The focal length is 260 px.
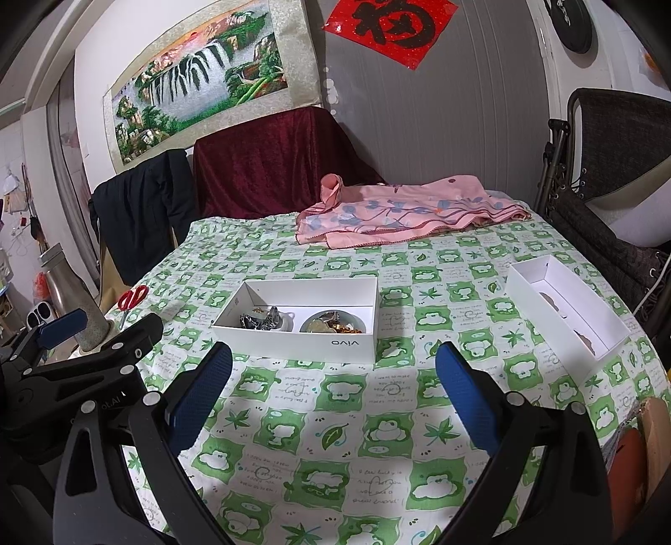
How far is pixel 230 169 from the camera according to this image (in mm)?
668

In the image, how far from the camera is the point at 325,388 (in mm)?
236

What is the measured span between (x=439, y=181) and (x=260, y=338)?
72.2cm

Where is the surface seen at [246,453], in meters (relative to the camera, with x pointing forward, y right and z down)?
(0.180, -0.077, 0.159)

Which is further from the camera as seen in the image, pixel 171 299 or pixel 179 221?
pixel 179 221

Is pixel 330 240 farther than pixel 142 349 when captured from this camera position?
Yes

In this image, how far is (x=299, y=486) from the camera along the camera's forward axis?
0.151m

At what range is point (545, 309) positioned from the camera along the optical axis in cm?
21.5

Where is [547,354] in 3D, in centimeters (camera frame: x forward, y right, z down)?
(19.9, 23.5, 8.8)

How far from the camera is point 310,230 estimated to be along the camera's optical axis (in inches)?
21.42

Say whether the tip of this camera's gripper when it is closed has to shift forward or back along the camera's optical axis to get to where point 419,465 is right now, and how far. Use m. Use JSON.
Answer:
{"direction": "forward", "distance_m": 0.023}

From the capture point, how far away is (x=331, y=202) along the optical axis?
2.072 feet

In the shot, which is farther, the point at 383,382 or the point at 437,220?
the point at 437,220

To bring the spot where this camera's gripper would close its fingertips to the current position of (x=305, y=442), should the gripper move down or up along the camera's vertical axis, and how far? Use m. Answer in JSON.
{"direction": "down", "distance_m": 0.109}

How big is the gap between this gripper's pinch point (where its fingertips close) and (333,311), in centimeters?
18.8

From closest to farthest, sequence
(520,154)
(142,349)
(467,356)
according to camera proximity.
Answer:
(142,349), (467,356), (520,154)

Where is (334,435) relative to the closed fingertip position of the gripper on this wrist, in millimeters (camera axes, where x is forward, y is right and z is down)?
(62, 0, 102)

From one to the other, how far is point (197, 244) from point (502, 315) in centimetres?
70.6

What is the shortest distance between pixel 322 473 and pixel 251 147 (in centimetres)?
72.2

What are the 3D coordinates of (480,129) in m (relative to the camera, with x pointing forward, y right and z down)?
(0.630, 0.470, -0.461)

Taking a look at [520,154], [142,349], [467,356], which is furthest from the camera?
[520,154]

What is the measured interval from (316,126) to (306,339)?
0.541 m

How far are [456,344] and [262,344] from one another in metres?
0.211

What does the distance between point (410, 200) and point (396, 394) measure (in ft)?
1.728

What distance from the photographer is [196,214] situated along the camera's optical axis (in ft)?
2.510

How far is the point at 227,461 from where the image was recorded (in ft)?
0.561

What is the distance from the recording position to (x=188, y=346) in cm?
30.6
